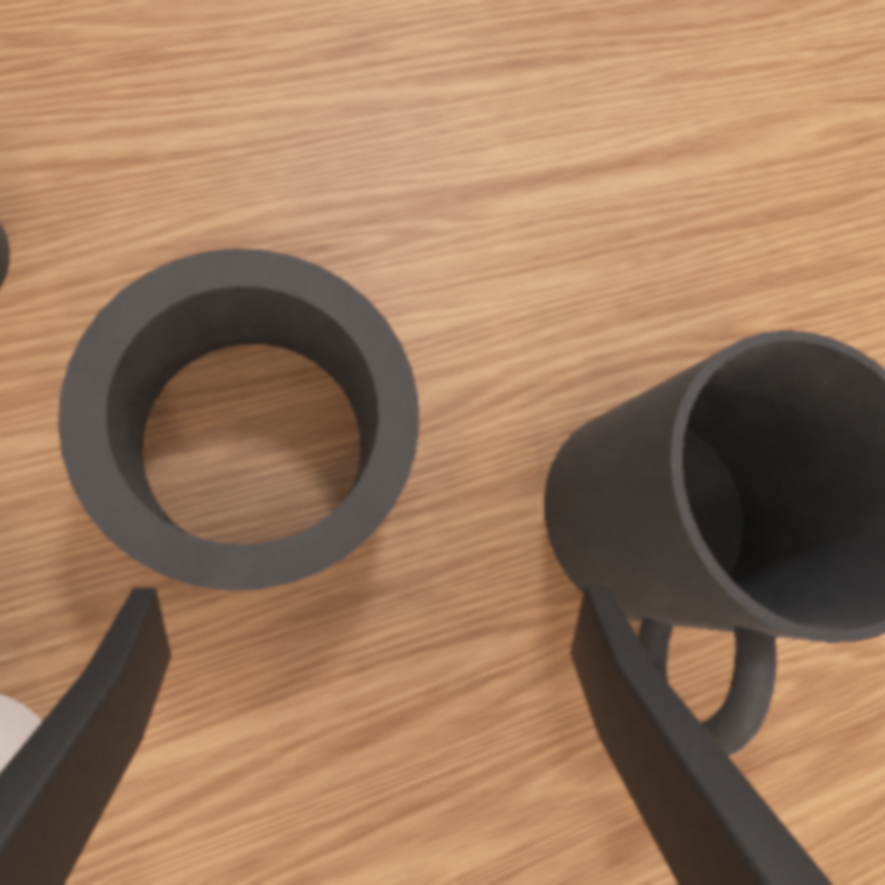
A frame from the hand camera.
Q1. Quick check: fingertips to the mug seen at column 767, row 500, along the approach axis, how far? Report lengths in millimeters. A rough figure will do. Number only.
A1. 95

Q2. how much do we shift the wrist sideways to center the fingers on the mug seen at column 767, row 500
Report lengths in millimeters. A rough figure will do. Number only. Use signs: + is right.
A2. 145

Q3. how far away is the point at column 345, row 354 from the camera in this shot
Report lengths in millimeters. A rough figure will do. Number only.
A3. 208

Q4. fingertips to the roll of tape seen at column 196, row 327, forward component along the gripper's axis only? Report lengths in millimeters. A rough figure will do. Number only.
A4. 105

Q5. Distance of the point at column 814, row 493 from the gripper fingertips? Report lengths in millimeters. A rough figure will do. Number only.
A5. 169

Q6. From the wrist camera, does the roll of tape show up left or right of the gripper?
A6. left

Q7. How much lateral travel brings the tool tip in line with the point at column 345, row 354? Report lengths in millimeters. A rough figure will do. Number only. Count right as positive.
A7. -8

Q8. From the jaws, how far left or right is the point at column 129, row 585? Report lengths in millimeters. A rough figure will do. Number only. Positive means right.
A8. -81

